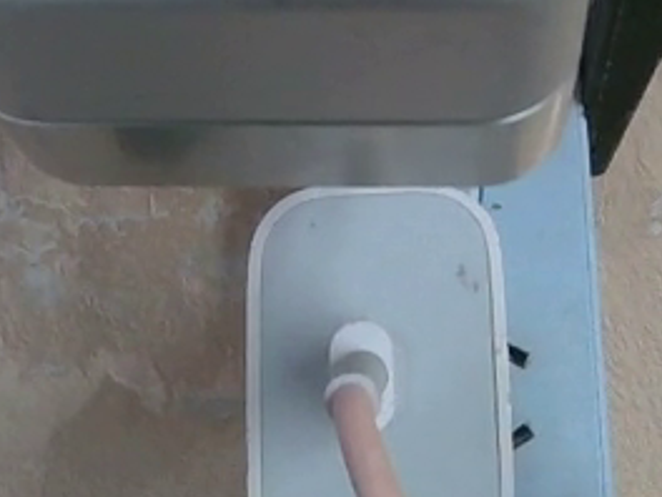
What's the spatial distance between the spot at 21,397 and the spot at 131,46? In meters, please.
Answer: 0.135 meters.
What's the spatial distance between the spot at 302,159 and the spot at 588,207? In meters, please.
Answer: 0.087 meters.
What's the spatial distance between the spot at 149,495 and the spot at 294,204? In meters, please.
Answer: 0.085 meters.
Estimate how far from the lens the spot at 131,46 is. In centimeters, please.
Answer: 5.8 centimeters.
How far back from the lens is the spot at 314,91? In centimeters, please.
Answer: 6.1 centimeters.
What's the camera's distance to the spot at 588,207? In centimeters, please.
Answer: 14.6 centimeters.
